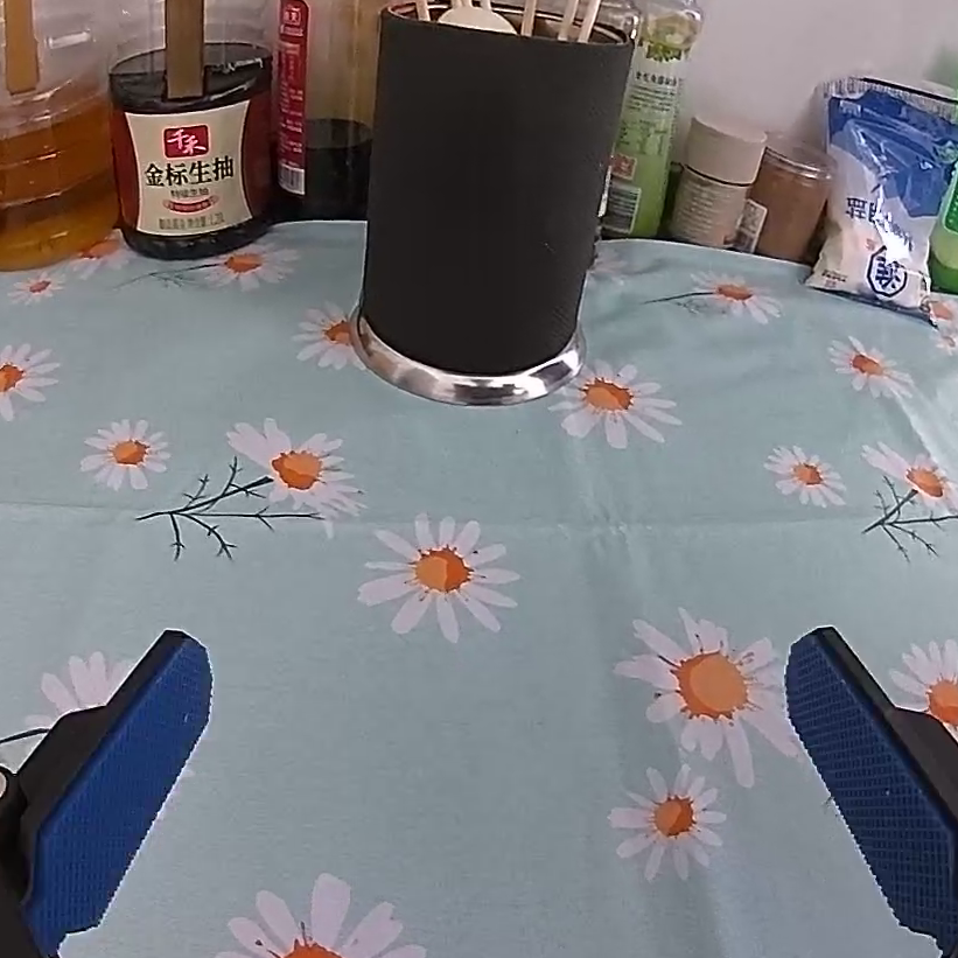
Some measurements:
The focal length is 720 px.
In the real world, how wide is the utensil holder?
=> 99 mm.
How far is the utensil holder at (496, 133) from the flowered cloth at (502, 865)?
=> 246 mm.
Which one is closer up, the utensil holder or the flowered cloth?
=> The flowered cloth.
